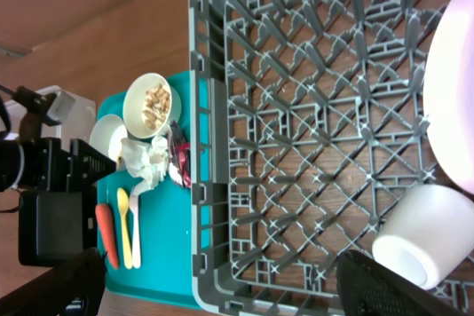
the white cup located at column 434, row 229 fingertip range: 24.4 cm
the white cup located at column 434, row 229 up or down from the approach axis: down
